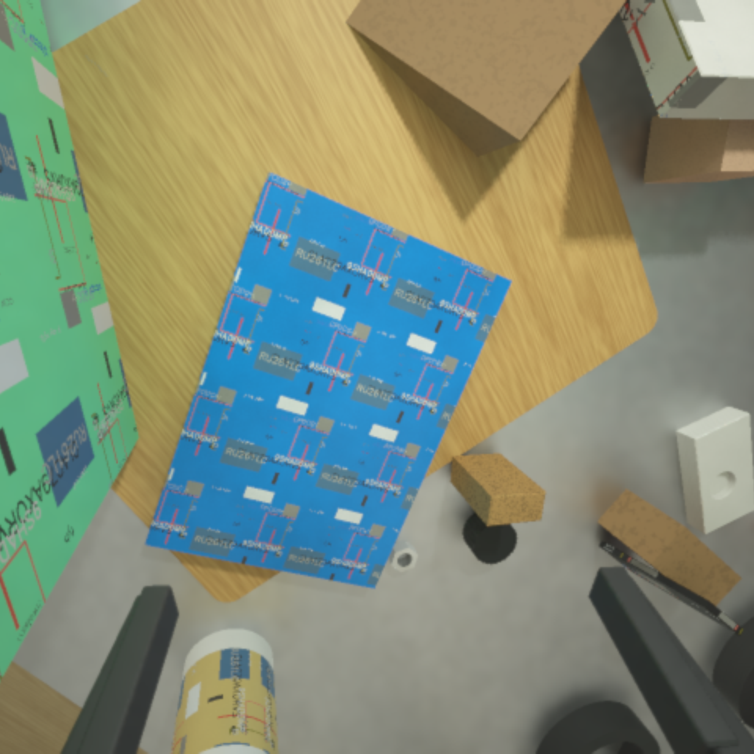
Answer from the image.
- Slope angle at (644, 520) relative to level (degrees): 90
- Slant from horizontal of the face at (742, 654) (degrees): 90
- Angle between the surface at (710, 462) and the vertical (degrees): 90
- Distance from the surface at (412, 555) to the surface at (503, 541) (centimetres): 6
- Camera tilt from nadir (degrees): 22
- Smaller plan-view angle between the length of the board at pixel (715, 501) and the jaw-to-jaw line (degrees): 71
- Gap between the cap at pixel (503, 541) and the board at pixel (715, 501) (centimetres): 14
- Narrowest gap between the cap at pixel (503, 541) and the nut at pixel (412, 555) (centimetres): 3
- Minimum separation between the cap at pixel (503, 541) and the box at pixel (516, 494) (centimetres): 2
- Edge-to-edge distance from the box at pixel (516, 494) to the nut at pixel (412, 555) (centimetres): 5
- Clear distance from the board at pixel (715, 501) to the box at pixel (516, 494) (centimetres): 14
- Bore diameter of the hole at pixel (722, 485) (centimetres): 2
